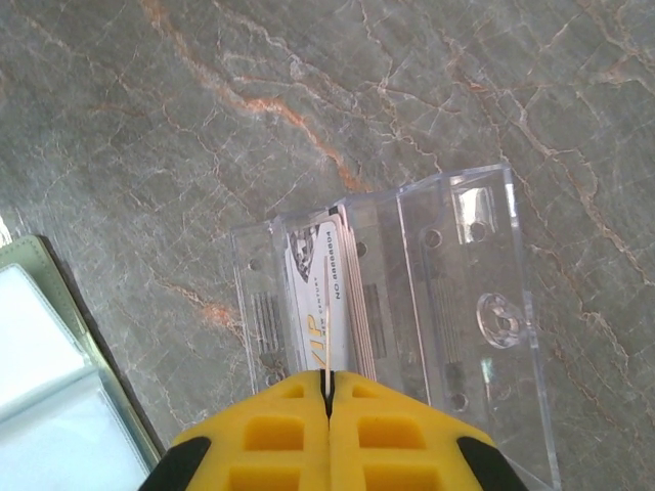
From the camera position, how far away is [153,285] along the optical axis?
0.207 m

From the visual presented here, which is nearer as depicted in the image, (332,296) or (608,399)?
(332,296)

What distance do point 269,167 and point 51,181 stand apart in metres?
0.112

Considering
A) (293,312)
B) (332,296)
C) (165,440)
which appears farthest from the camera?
(165,440)

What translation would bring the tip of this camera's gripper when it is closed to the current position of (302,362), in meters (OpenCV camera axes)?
(-0.014, 0.019, 0.087)

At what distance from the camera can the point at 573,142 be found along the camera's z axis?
0.225 metres

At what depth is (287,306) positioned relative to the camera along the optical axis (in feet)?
0.683

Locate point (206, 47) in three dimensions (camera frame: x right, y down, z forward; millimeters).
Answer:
(-67, -104, 212)

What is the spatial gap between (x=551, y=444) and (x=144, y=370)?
0.733ft

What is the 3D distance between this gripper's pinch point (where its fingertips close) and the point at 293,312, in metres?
0.094

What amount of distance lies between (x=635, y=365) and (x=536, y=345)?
0.059 meters

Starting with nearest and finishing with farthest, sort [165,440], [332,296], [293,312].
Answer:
[332,296], [293,312], [165,440]

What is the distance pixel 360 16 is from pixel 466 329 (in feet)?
0.594

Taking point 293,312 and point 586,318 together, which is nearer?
point 293,312

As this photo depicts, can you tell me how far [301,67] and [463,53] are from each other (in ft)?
0.297

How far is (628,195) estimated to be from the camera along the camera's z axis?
226mm

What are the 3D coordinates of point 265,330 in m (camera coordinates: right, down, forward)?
(-0.035, 0.046, 0.210)

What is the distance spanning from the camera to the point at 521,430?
0.719ft

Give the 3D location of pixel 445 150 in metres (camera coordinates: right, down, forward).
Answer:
(0.063, -0.050, 0.219)

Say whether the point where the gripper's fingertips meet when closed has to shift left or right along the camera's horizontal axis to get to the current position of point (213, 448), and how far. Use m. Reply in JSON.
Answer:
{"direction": "left", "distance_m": 0.018}

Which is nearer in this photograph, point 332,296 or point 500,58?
point 332,296

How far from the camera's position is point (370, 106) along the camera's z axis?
0.712 ft

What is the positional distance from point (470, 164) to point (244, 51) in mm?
137

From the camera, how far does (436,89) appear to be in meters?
0.220

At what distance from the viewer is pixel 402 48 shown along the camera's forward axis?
8.63 inches

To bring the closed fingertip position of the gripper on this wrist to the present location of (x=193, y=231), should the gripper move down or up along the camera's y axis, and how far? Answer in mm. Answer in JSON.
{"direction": "up", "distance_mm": 41}

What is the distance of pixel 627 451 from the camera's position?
223 millimetres
